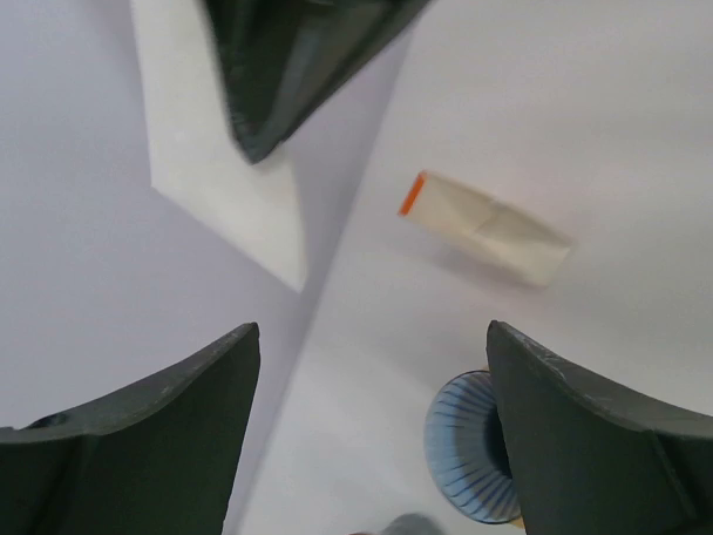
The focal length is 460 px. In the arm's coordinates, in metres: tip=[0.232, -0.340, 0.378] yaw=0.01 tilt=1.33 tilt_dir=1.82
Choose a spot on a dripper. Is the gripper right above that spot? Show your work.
Dripper: pixel (463, 447)
Spot straight below the gripper: (666, 396)
Gap right in the image ≈ -0.104 m
Gap up in the image ≈ -0.039 m
Image right, in the arm's axes = (cos(yaw), sin(yaw)) = (cos(0.01), sin(0.01)) = (1.000, 0.010)
Image up, in the arm's axes = (-sin(yaw), cos(yaw)) = (-0.010, 1.000)
Move = gap right · image right + gap up · image up = -0.104 · (1.000, 0.010) + (-0.039) · (-0.010, 1.000) = (-0.104, -0.040) m
Goal = tip + move = (0.232, -0.340) + (-0.104, -0.040) = (0.128, -0.380) m
Distance to move = √((-0.104)² + (-0.040)²) = 0.111 m
Lined up (within 0.02 m)? 0.111 ≥ 0.02, so no
